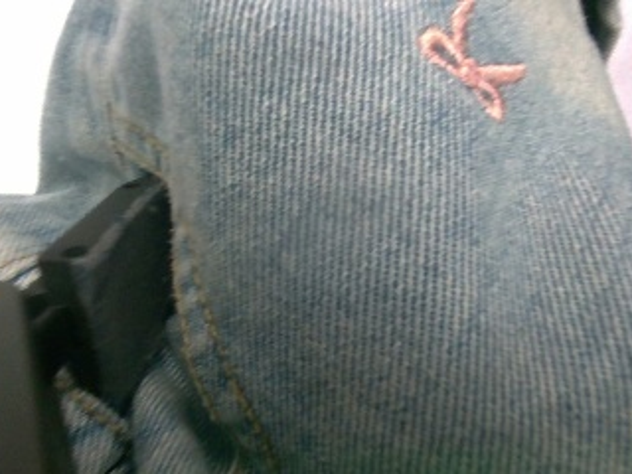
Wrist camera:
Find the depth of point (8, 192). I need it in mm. Maybe 131 mm.
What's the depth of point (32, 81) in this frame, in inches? 5.7 in or so.
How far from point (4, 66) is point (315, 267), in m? It comes to 0.148 m.
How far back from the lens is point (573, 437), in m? Roughly 0.054 m from the viewpoint.
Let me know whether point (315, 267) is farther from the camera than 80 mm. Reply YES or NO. NO
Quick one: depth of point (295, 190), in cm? About 5.7 cm from the camera.
